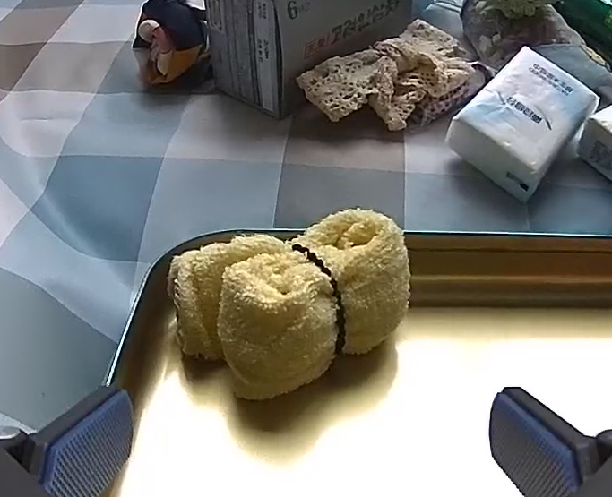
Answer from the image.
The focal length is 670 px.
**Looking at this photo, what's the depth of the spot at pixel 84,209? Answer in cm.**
33cm

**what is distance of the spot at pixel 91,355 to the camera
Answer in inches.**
10in

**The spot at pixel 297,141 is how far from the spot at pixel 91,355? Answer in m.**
0.17m

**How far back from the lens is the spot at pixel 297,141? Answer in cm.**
36cm

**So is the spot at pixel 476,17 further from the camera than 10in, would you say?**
yes

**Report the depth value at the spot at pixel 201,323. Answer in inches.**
10in

